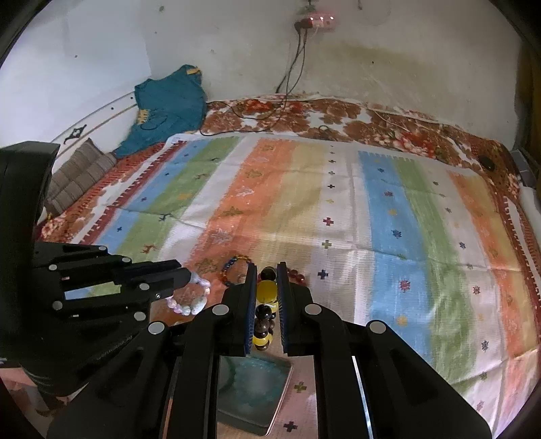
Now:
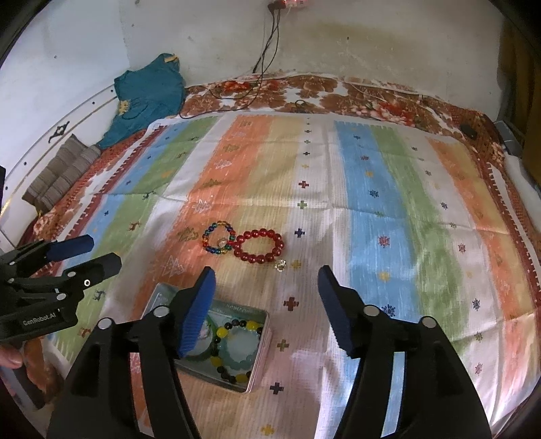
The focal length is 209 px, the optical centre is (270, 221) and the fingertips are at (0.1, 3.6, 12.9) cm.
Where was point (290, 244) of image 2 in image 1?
[312, 286]
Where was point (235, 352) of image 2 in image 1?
[252, 390]
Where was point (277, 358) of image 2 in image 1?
[294, 398]
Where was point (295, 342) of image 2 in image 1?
[312, 385]
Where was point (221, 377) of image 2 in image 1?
[237, 413]
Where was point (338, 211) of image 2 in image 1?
[362, 253]
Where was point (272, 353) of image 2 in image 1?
[289, 393]
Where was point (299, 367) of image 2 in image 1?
[314, 408]
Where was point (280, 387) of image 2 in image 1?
[294, 425]
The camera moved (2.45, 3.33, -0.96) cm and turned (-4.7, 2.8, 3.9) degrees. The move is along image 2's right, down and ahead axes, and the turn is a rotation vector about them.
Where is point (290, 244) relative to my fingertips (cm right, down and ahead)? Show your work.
Same point in image 1: (312, 286)
Lens distortion: too large to triangulate
Estimated depth: about 31.6 cm
Right of the camera = (x - centre x) * depth / focal length = (290 - 270) * 31.6 / 209 = 3.0 cm
Down from the camera = (y - centre y) * depth / focal length = (244 - 221) * 31.6 / 209 = 3.5 cm
Offset = (right, down, depth) - fingertips = (3.0, 3.5, 31.6) - (0.1, 3.6, 12.9) = (2.9, -0.1, 18.7) cm
Would the fingertips close on that exact spot? no
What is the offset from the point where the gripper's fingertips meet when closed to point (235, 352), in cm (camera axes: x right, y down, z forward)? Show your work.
Same point in image 1: (252, 390)
Lens distortion: too large to triangulate
Estimated depth: about 21.5 cm
Right of the camera: about -4.2 cm
Down from the camera: about 16.0 cm
Offset = (right, down, depth) - fingertips = (-4.2, 16.0, 21.5) - (0.1, 3.6, 12.9) = (-4.3, 12.4, 8.6) cm
Would the fingertips close on that exact spot? no
